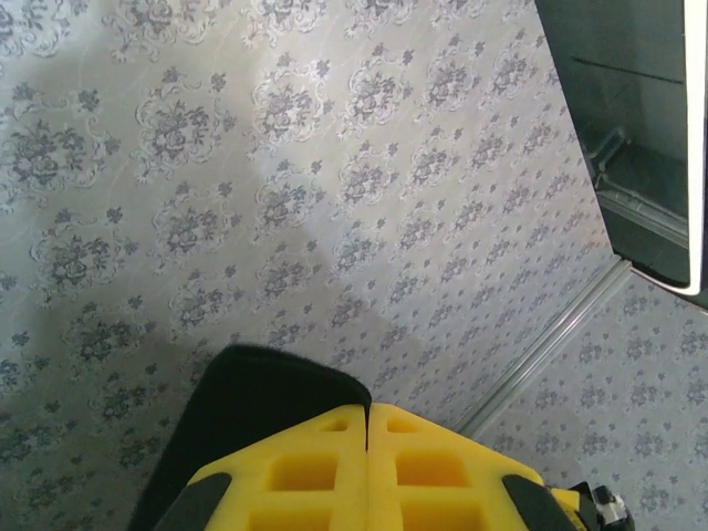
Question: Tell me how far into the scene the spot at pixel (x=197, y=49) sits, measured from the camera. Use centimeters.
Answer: 30.0

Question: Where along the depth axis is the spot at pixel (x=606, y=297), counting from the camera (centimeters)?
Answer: 89.7

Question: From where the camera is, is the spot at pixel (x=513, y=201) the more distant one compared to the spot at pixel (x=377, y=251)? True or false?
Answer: true

